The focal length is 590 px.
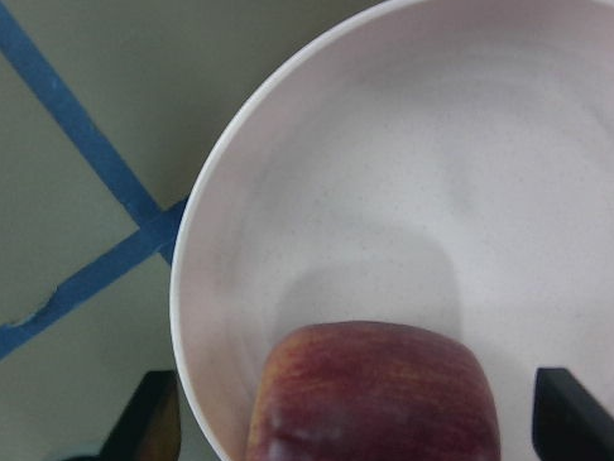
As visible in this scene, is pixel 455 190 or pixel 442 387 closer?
pixel 442 387

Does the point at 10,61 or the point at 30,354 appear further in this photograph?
the point at 30,354

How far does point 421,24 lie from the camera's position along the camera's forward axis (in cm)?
17.0

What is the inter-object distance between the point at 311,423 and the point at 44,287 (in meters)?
0.111

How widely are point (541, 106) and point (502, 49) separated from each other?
0.081 ft

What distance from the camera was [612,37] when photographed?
0.173 m

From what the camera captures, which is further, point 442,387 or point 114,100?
point 114,100

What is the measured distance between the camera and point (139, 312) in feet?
0.685

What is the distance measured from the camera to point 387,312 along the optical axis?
0.682ft

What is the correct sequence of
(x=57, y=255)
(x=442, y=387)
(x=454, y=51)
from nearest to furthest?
1. (x=442, y=387)
2. (x=454, y=51)
3. (x=57, y=255)

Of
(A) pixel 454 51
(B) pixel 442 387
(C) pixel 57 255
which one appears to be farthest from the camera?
(C) pixel 57 255

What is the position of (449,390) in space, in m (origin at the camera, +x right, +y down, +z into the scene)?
(0.037, 0.042, 0.154)

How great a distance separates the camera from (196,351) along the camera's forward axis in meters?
0.188

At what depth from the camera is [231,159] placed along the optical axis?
17.3cm

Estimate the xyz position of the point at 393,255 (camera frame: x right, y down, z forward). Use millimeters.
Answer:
(30, 9, 203)

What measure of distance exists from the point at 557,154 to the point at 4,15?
18.2 centimetres

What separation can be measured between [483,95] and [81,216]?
13.8 centimetres

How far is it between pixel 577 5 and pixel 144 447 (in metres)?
0.160

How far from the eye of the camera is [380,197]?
19.8 centimetres

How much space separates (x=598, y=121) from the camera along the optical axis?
19.3 cm

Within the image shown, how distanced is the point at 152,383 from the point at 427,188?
111mm

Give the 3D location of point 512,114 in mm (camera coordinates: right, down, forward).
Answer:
(67, -38, 193)

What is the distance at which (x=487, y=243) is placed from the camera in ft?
0.670
